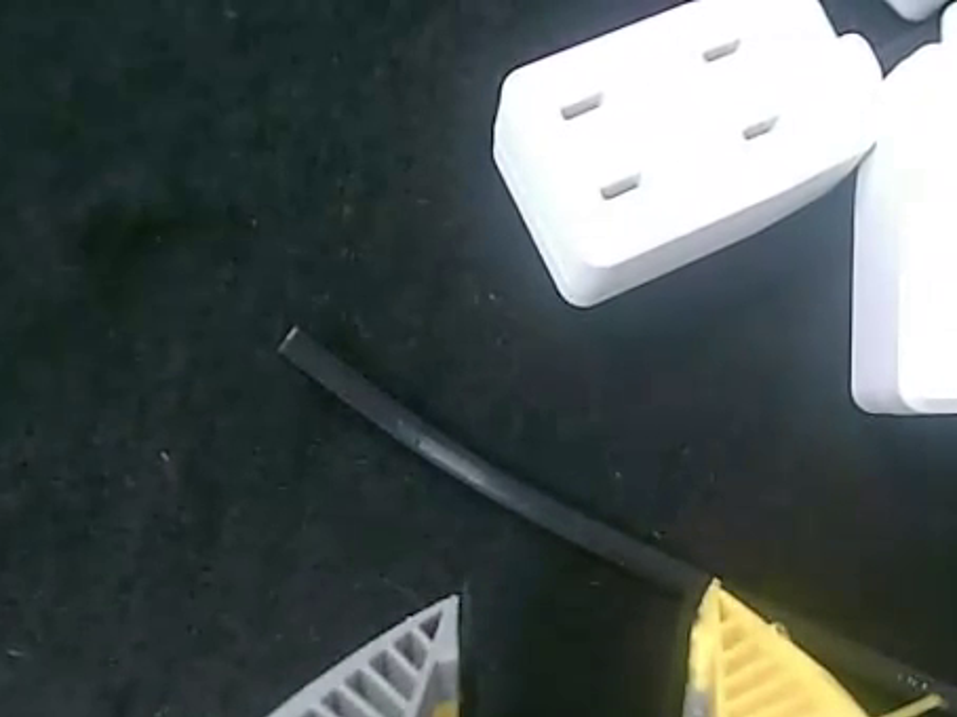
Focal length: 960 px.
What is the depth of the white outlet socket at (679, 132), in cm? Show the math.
Real span ≈ 5.4 cm
Endpoints: (516, 204), (870, 49)
Span in the image = √((870 − 516)² + (204 − 49)²) = 386 px
Distance from the camera = focal length × real span / span in the image = 960 × 5.4 / 386 = 13.4 cm
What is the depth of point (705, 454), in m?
0.145
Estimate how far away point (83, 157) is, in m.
0.143
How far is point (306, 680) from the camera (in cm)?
13.9
